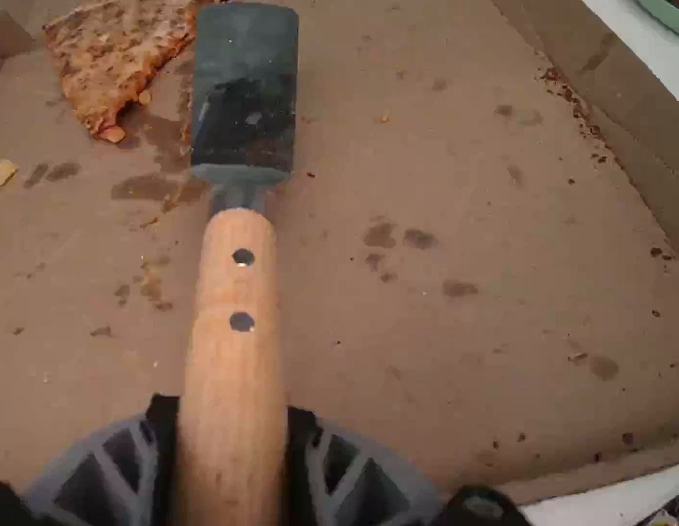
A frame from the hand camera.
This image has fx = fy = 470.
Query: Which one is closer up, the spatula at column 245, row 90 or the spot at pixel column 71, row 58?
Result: The spatula at column 245, row 90.
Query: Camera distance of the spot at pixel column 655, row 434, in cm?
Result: About 17.2 cm.
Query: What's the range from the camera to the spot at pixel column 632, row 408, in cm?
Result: About 17.8 cm.
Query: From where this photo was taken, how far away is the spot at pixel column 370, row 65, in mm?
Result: About 306 mm.
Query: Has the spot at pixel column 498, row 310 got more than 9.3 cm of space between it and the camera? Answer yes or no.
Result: Yes.
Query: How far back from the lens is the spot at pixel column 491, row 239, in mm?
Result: About 225 mm.
